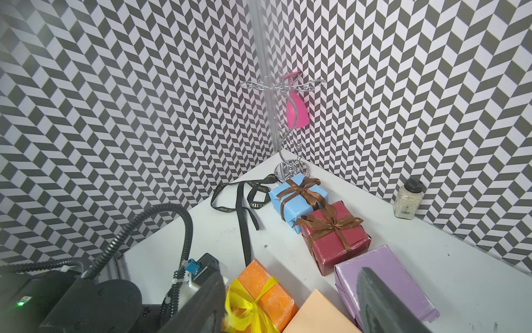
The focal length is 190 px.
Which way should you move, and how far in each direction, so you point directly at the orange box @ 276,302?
left: 8 millimetres and down: 294 millimetres
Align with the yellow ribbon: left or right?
left
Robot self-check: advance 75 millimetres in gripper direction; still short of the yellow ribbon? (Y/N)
Y
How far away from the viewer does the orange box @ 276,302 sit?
approx. 371 millimetres
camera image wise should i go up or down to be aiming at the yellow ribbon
down
